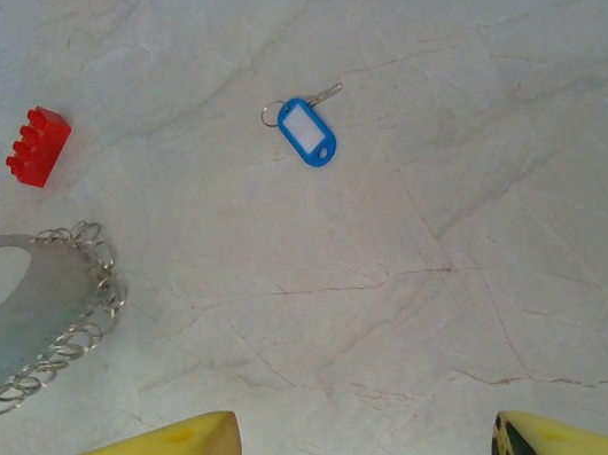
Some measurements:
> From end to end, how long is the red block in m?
0.069 metres
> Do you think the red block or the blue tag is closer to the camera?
the blue tag
